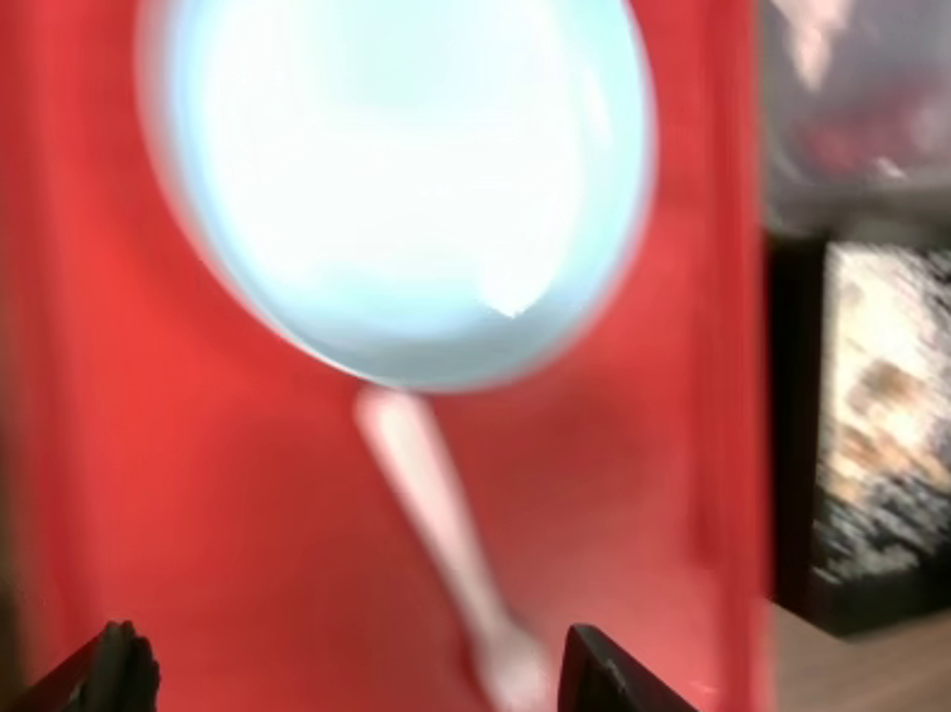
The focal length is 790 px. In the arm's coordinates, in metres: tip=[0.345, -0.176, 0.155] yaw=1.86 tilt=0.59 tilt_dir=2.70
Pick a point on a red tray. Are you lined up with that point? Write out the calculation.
Red tray: pixel (216, 529)
Going straight down, the gripper lands at: (142, 479)
Offset right in the picture ≈ 0.023 m
Offset up in the picture ≈ -0.017 m
Picture right, in the arm's axes = (cos(yaw), sin(yaw)) = (cos(1.86), sin(1.86)) = (-0.285, 0.958)
Picture up, in the arm's axes = (-sin(yaw), cos(yaw)) = (-0.958, -0.285)
Move = offset right * picture right + offset up * picture up = 0.023 * (-0.285, 0.958) + (-0.017) * (-0.958, -0.285) = (0.010, 0.027) m
New position = tip + move = (0.345, -0.176) + (0.010, 0.027) = (0.355, -0.149) m
Distance to move = sqrt(0.010^2 + 0.027^2) = 0.029 m
Lined up (within 0.02 m)? 0.029 >= 0.02, so no
